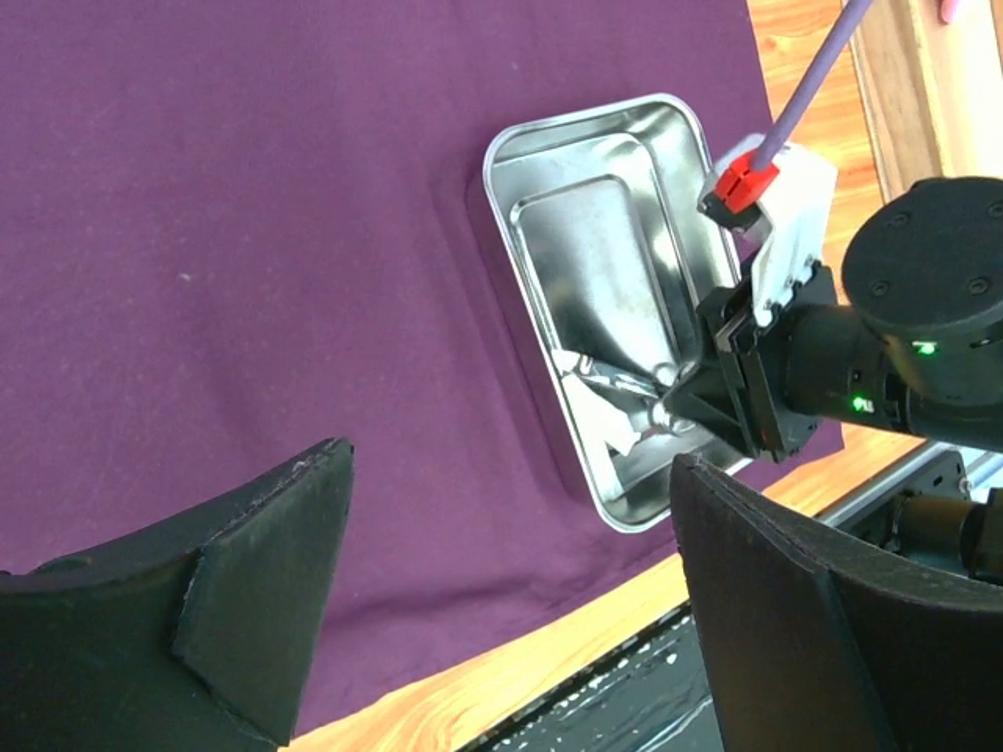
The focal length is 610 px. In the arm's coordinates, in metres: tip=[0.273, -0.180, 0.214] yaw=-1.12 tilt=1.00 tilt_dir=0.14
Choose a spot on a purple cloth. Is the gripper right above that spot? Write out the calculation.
Purple cloth: pixel (245, 278)
Where the gripper would land: (351, 431)
Gap right in the image ≈ -0.056 m
Gap up in the image ≈ 0.076 m
Image right, in the arm's axes = (cos(yaw), sin(yaw)) = (cos(-1.12), sin(-1.12)) = (0.436, -0.900)
Image up, in the arm's axes = (-sin(yaw), cos(yaw)) = (0.900, 0.436)
Move = gap right × image right + gap up × image up = -0.056 × (0.436, -0.900) + 0.076 × (0.900, 0.436) = (0.044, 0.084) m
New position = tip + move = (0.273, -0.180) + (0.044, 0.084) = (0.317, -0.096) m
Distance to move = √(0.044² + 0.084²) = 0.095 m
Lined up (within 0.02 m)? 0.095 ≥ 0.02, so no
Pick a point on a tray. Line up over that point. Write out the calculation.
Tray: pixel (593, 188)
Where the gripper would land: (351, 431)
Gap right in the image ≈ 0.147 m
Gap up in the image ≈ 0.160 m
Image right, in the arm's axes = (cos(yaw), sin(yaw)) = (cos(-1.12), sin(-1.12)) = (0.436, -0.900)
Image up, in the arm's axes = (-sin(yaw), cos(yaw)) = (0.900, 0.436)
Move = gap right × image right + gap up × image up = 0.147 × (0.436, -0.900) + 0.160 × (0.900, 0.436) = (0.208, -0.063) m
New position = tip + move = (0.273, -0.180) + (0.208, -0.063) = (0.481, -0.243) m
Distance to move = √(0.208² + (-0.063)²) = 0.217 m
Already lined up (within 0.02 m)? 0.217 ≥ 0.02, so no
